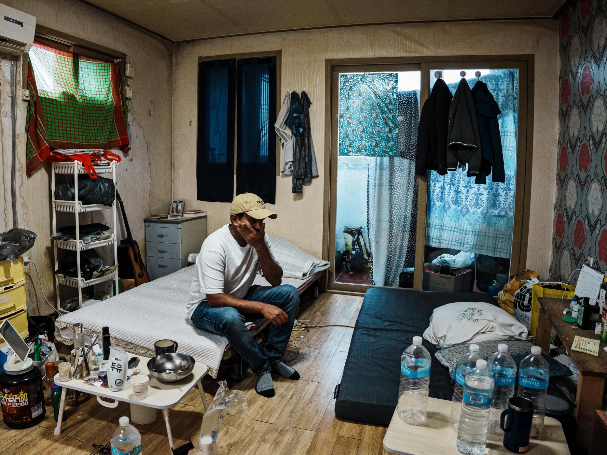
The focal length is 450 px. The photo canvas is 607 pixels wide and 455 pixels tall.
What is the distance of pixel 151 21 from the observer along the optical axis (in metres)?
4.20

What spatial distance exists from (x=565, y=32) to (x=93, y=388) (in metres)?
4.23

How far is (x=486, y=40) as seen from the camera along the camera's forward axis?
13.1 feet

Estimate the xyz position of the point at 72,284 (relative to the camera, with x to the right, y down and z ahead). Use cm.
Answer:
(-179, 44, 349)

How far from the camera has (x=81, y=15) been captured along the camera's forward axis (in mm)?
3748

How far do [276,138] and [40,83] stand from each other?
209 cm

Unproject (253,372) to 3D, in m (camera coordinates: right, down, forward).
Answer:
(-0.29, 0.85, 2.60)

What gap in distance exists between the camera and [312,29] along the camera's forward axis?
440cm

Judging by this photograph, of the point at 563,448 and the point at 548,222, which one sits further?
the point at 548,222

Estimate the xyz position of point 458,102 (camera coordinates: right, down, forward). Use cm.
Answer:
(137, -110, 390)

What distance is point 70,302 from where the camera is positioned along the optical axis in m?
3.73

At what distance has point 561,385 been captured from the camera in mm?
2143

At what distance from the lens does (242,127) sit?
15.5 ft

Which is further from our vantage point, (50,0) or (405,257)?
(405,257)

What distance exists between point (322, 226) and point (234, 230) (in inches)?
80.1

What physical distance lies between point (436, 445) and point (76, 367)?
1.62m

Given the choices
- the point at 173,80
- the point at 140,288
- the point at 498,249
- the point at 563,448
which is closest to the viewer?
the point at 563,448

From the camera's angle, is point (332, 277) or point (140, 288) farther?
point (332, 277)

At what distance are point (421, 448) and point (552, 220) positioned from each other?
330cm

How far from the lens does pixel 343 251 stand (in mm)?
4625

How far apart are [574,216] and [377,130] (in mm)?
1871

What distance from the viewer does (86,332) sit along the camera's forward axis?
2.76 metres

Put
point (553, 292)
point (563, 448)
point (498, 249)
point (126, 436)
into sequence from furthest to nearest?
1. point (498, 249)
2. point (553, 292)
3. point (126, 436)
4. point (563, 448)
